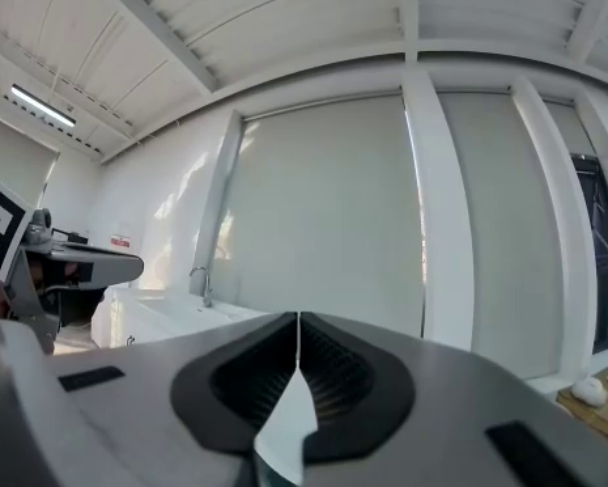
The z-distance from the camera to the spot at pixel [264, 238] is 4.7 ft.
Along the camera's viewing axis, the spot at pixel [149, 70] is 4.2 ft out.
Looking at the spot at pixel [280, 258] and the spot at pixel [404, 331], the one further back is the spot at pixel [280, 258].
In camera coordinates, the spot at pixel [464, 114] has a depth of 3.5 ft.
